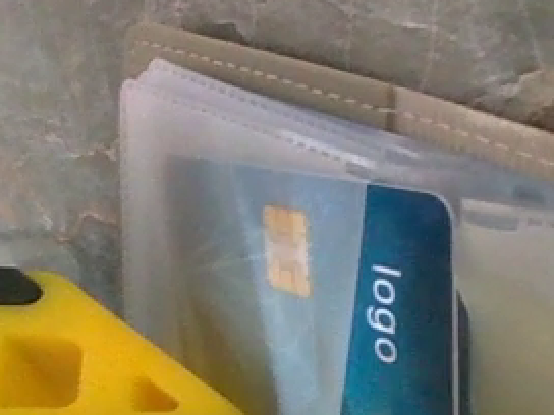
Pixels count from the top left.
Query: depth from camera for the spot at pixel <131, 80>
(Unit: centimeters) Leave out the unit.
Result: 15.2
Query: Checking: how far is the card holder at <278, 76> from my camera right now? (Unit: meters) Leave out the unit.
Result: 0.119
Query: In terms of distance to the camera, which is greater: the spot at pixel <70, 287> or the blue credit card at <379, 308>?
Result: spot at pixel <70, 287>
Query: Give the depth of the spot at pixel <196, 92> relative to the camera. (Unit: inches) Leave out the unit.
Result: 5.1
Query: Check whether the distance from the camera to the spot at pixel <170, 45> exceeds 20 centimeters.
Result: No.
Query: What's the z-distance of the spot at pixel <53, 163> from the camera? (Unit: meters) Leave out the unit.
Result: 0.189
